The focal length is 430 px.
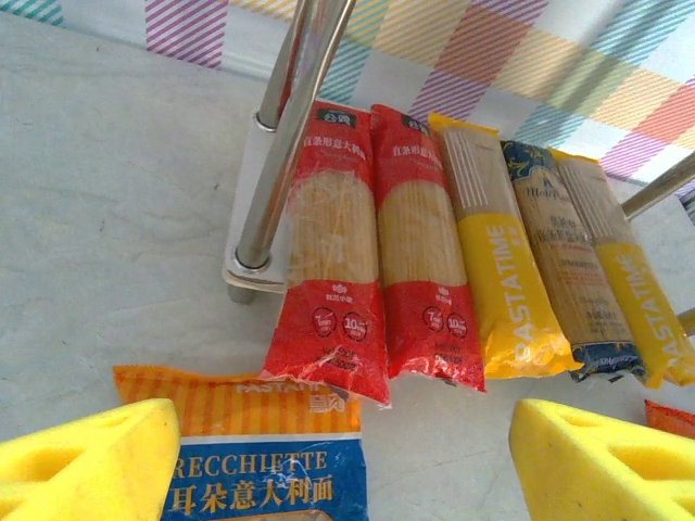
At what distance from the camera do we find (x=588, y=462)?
6.5cm

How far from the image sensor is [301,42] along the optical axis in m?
0.344

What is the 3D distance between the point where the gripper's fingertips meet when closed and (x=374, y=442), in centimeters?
29.2

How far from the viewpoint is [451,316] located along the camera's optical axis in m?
0.336

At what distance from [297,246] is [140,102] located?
0.282 metres

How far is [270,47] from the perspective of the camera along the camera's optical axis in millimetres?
524

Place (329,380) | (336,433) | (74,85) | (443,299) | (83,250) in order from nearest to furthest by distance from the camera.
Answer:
(329,380) < (336,433) < (443,299) < (83,250) < (74,85)

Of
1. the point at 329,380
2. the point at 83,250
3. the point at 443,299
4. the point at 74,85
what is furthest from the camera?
the point at 74,85

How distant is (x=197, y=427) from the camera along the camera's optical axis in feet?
0.913

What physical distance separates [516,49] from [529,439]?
1.885 ft

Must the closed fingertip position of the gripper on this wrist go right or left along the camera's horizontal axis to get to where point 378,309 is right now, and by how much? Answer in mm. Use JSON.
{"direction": "right", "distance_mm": 27}

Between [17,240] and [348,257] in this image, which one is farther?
[17,240]

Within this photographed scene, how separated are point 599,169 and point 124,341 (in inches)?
22.33

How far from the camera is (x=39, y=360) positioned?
30.7 centimetres

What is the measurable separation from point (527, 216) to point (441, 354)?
21.9cm

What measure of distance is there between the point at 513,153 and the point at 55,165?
477mm

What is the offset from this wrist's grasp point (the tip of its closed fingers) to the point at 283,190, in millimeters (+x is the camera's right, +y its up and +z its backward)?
(-35, 78, -161)

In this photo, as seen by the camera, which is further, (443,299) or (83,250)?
(83,250)

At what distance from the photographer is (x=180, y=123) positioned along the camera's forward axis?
18.35 inches

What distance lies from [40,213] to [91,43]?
23.9 cm

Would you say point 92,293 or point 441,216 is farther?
point 441,216

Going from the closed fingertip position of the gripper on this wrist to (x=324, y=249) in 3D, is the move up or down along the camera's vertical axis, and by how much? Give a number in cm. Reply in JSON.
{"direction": "up", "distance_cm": 4.5}

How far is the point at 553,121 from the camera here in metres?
0.632

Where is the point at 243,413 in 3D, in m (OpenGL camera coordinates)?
(-0.067, -0.104, -0.292)

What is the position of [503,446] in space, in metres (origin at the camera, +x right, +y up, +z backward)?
(0.152, -0.173, -0.396)

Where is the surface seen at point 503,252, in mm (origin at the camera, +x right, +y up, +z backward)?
(145, 9, -381)

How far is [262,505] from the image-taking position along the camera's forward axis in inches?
10.65
